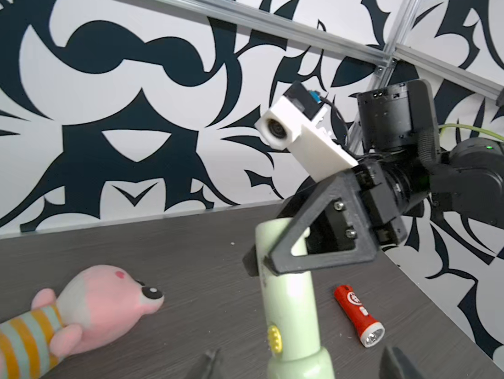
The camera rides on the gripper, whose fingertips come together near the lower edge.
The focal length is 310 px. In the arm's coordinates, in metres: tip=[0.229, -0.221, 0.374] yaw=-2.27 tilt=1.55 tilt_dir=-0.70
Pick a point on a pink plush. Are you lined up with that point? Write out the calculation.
Pink plush: pixel (0, 357)
Spot straight below the gripper: below the image
Gap right in the image ≈ -0.233 m
Gap up in the image ≈ 0.146 m
Image right, in the arm's axes = (cos(yaw), sin(yaw)) = (cos(-2.27), sin(-2.27)) = (-0.644, -0.765)
Image up, in the arm's axes = (-sin(yaw), cos(yaw)) = (0.765, -0.644)
Move = gap right × image right + gap up × image up = -0.233 × (-0.644, -0.765) + 0.146 × (0.765, -0.644) = (0.262, 0.084) m
Target = tip + move = (0.229, -0.221) + (0.262, 0.084) = (0.491, -0.137) m
Length of the move = √(0.262² + 0.084²) = 0.275 m
Lined up (within 0.02 m)? 0.275 ≥ 0.02, so no
